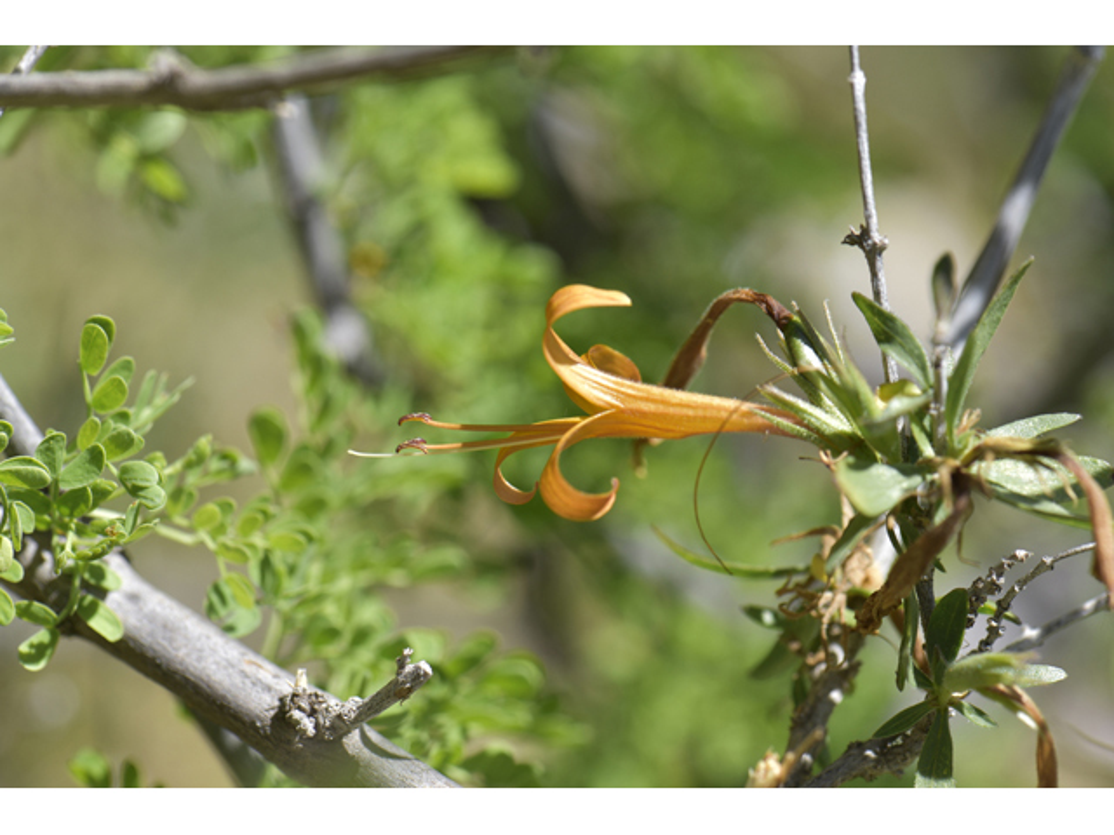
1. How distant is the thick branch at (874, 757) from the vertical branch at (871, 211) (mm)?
Just about 62 mm.
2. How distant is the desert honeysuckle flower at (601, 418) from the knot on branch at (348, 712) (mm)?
Just about 42 mm.
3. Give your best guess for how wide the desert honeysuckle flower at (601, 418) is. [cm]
About 2.5 cm, judging by the image.
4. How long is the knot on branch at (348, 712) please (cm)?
I'd say 1.7 cm.
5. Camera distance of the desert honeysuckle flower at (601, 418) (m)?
Its depth is about 0.126 m.
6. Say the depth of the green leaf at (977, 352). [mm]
It's roughly 117 mm from the lens.
